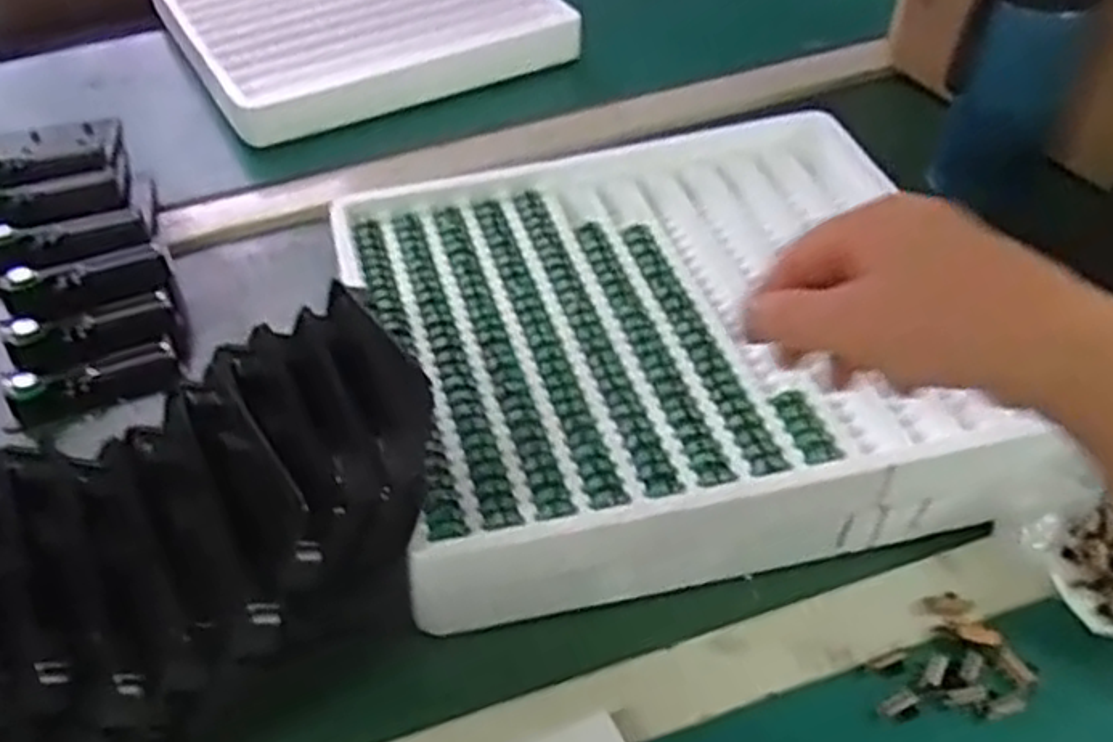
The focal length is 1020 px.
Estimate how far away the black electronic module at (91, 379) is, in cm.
61.2
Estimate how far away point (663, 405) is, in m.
0.534
